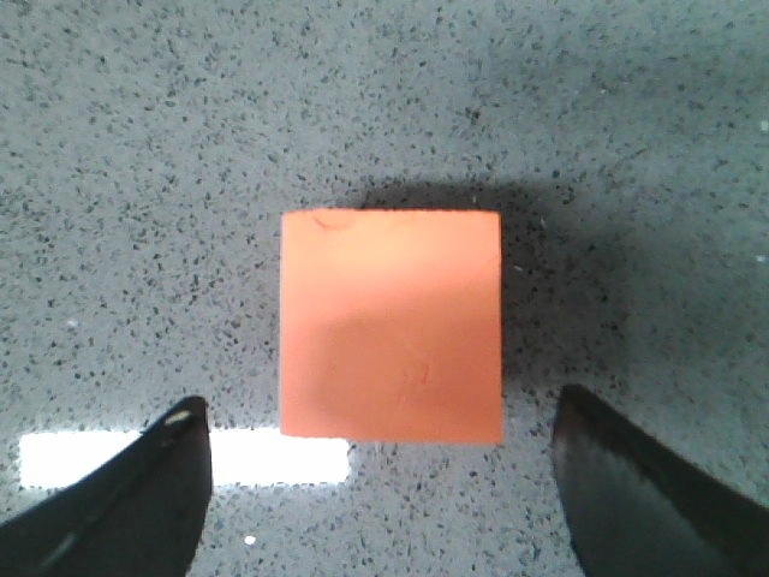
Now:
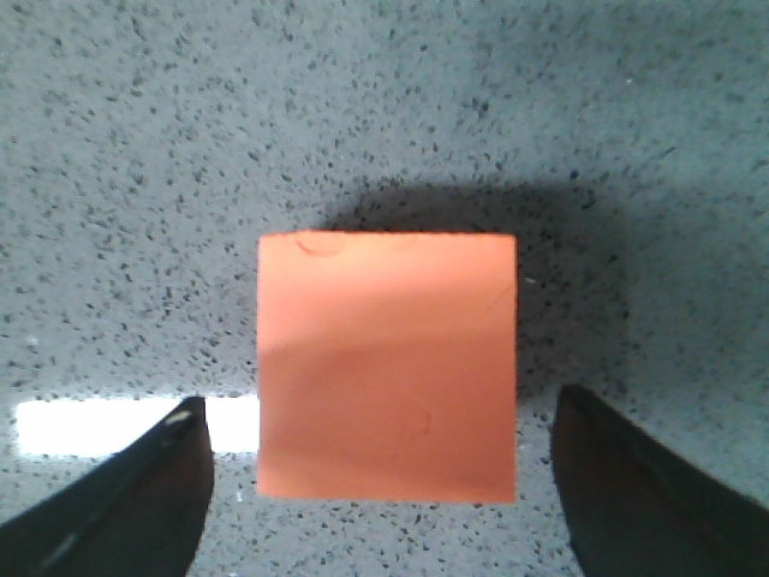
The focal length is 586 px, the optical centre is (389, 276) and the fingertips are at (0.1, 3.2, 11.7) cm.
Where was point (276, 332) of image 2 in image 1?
[296, 297]
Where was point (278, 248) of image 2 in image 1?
[298, 223]
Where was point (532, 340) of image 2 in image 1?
[521, 322]
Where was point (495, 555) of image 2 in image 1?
[489, 521]
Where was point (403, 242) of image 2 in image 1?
[404, 217]
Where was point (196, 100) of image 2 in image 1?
[223, 109]
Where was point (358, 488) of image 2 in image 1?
[366, 428]
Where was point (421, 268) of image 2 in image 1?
[416, 236]
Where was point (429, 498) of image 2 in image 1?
[427, 437]
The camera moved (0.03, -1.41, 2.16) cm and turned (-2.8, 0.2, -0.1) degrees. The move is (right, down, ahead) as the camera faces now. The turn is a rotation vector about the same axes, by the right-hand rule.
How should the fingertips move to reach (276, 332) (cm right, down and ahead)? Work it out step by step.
Same point in image 1: (296, 297)
Lens distortion: small
With the camera's turn undone = (296, 297) rotated by (2.8, -0.2, 0.1) degrees = (294, 268)
Shift in y = 268 − 332 = -64 px
Pixels from centre = 268 − 276 = -8 px
Depth = (focal length × move down − pixels from centre × move ahead) / shift = (586 × (-1.41) − (-8) × 2.16) / (-64) = (-826.26 − (-17.28)) / (-64) = -808.98 / (-64) = 12.6 cm
Right of the camera = (x − centre x) × depth / focal length = (276 − 389) × 12.6 / 586 = -2.4 cm
Down from the camera = (y − centre y) × depth / focal length = (332 − 276) × 12.6 / 586 = 1.2 cm
From the fingertips = (right, down, depth) − fingertips = (-2.4, 1.2, 12.6) − (0.1, 3.2, 11.7) = (-2.5, -2.0, 0.9) cm
Between the fingers? no
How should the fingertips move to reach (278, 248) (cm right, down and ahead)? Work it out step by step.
Same point in image 1: (298, 223)
Lens distortion: small
With the camera's turn undone = (298, 223) rotated by (2.8, -0.2, 0.1) degrees = (296, 194)
Shift in y = 194 − 248 = -54 px
Pixels from centre = 194 − 276 = -82 px
Depth = (focal length × move down − pixels from centre × move ahead) / shift = (586 × (-1.41) − (-82) × 2.16) / (-54) = (-826.26 − (-177.12)) / (-54) = -649.14 / (-54) = 12.0 cm
Right of the camera = (x − centre x) × depth / focal length = (278 − 389) × 12.0 / 586 = -2.3 cm
Down from the camera = (y − centre y) × depth / focal length = (248 − 276) × 12.0 / 586 = -0.6 cm
From the fingertips = (right, down, depth) − fingertips = (-2.3, -0.6, 12.0) − (0.1, 3.2, 11.7) = (-2.4, -3.8, 0.3) cm
Between the fingers? no
